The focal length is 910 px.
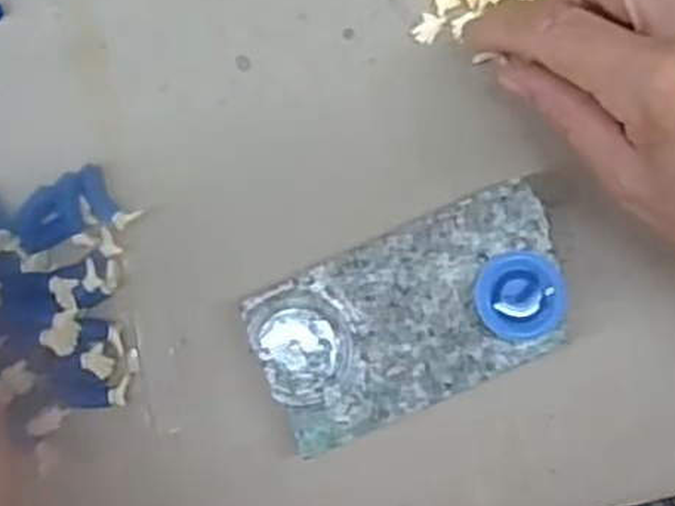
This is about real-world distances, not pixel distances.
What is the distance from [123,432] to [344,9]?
0.594ft

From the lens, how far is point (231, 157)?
0.348 metres

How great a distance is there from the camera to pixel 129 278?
0.343 metres

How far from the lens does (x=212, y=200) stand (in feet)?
1.138

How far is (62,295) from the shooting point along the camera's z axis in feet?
1.067

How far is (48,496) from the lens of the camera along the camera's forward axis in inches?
13.16

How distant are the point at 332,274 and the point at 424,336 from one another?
39mm

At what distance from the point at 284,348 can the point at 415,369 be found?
0.047m

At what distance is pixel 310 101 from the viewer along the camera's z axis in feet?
1.140

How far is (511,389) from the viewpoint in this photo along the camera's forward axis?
341mm

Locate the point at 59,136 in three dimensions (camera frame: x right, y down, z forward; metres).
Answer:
(-0.108, -0.045, 0.347)

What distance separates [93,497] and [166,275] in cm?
8.6

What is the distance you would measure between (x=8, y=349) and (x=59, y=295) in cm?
3.1

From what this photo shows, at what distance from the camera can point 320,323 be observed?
1.068 ft

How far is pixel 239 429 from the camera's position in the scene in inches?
13.65

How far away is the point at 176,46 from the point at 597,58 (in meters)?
0.161

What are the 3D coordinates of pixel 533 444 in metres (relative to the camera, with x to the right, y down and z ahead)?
(0.072, 0.071, 0.340)

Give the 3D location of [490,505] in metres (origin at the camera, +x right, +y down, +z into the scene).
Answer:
(0.056, 0.093, 0.340)
